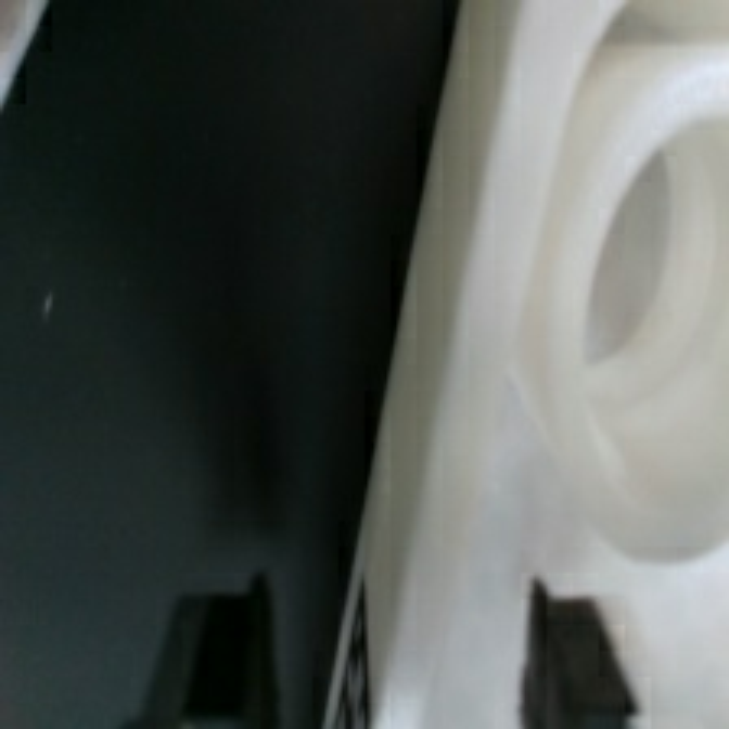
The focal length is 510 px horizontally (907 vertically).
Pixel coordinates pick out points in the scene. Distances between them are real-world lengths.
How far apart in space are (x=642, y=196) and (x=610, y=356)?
1.5cm

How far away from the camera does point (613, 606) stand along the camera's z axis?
0.322ft

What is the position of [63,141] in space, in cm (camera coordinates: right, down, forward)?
(-4.7, -1.9, 7.9)

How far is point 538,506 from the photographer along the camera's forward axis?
93mm

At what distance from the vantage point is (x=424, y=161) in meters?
0.082

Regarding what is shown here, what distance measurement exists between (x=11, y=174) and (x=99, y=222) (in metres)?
0.013

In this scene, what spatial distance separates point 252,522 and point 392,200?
1.60 inches

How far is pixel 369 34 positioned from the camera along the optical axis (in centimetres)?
7.8

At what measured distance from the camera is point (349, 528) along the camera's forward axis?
0.306 feet

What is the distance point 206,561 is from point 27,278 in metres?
0.039

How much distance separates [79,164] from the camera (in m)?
0.079

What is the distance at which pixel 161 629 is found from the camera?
0.313ft

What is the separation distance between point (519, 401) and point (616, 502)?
0.025 metres

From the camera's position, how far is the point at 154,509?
3.58 inches

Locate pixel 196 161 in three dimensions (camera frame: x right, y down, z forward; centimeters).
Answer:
(-2.7, -1.7, 8.0)

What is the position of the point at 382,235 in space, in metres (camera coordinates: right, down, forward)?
(0.002, -0.011, 0.084)

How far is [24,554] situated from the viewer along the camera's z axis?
91 mm
